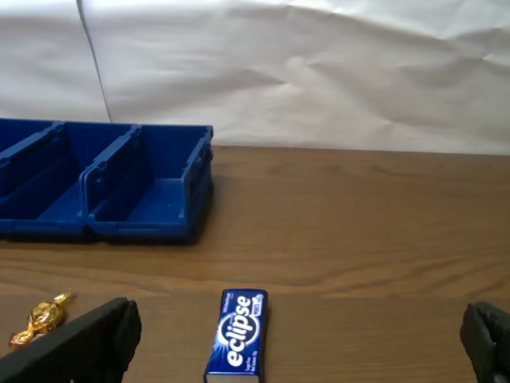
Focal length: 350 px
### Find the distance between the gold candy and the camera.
about 27.2 cm

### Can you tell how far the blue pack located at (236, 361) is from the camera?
about 23.6 cm

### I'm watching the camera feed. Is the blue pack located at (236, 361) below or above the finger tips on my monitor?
below

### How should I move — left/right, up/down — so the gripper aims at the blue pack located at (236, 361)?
4.8 cm to the left / 13.8 cm down

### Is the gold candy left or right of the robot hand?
left

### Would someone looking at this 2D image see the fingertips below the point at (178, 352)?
no

